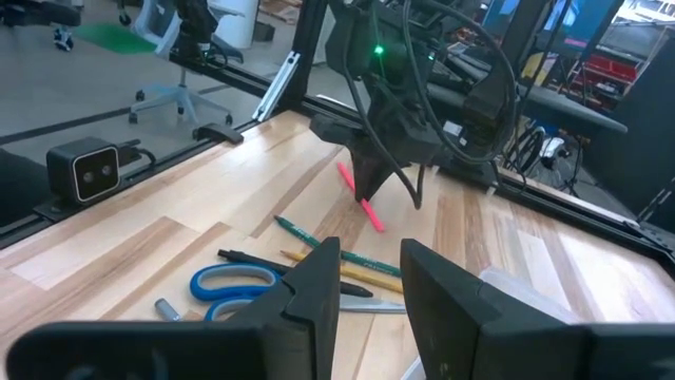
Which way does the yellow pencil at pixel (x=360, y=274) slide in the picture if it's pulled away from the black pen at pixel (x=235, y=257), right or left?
right
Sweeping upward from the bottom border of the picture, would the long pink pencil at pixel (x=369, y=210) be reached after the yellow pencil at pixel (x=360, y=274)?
yes
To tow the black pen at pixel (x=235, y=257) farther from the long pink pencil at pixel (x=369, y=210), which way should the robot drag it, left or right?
left
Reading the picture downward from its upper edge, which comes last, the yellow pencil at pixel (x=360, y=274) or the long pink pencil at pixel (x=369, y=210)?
the yellow pencil
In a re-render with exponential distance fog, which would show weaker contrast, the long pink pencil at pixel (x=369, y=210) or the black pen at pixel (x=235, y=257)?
the long pink pencil
